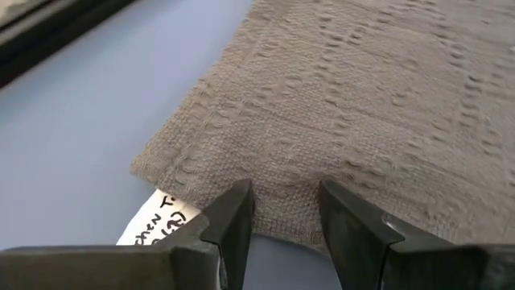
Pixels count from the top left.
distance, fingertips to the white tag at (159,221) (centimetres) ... 5.3
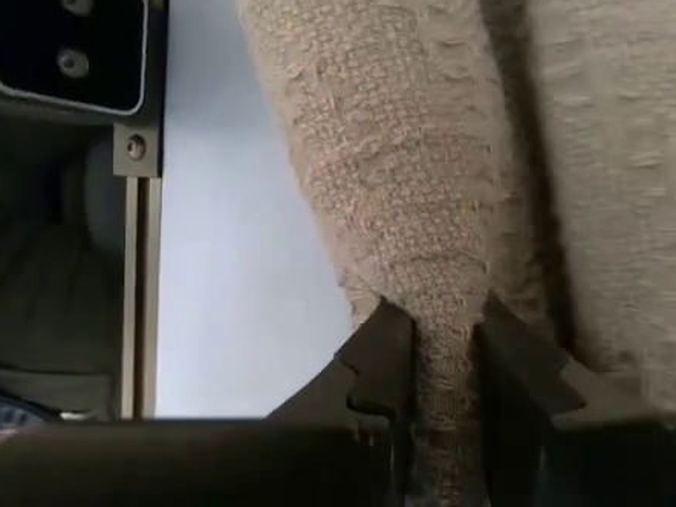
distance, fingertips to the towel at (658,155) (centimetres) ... 6.1
